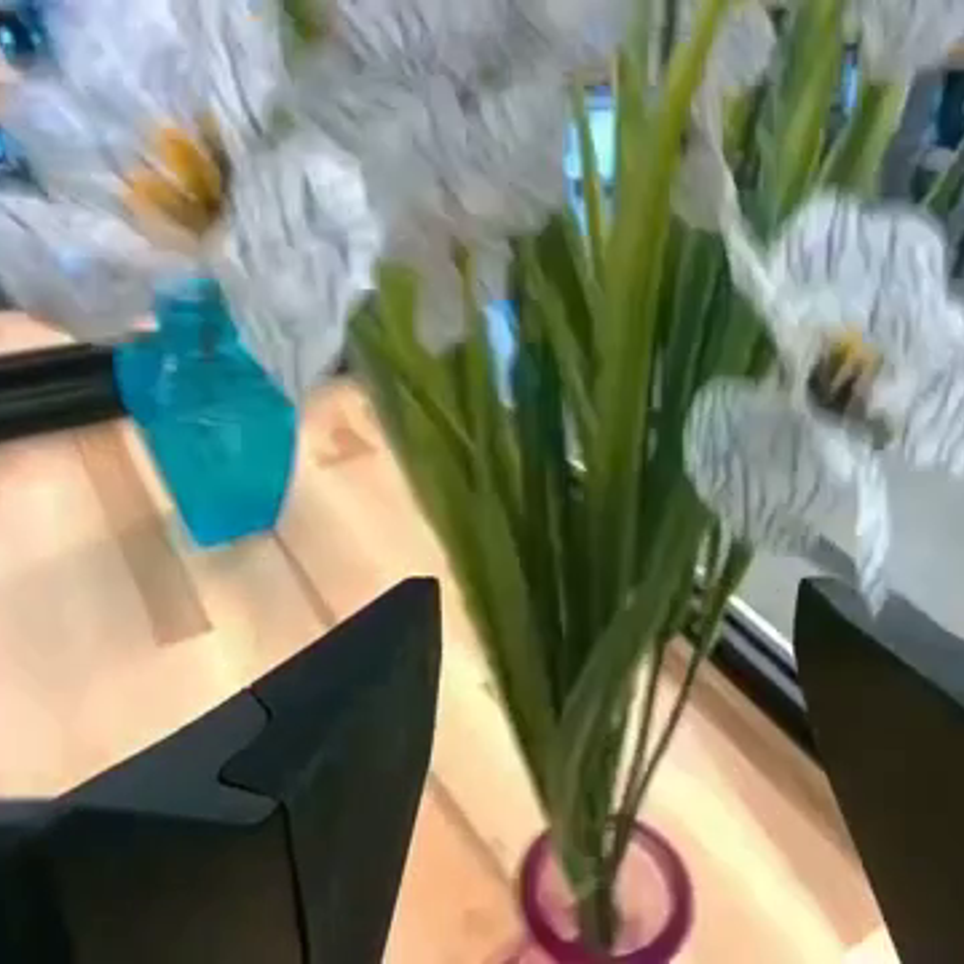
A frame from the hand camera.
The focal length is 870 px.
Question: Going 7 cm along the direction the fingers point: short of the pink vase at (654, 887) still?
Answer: no

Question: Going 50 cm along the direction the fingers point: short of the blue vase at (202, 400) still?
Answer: no

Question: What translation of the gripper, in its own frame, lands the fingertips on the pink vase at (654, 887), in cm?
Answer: 1.0 right; 9.2 down; 4.6 forward

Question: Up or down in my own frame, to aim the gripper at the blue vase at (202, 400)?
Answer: down

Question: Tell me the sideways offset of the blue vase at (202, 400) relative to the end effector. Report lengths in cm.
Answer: 16.9 left

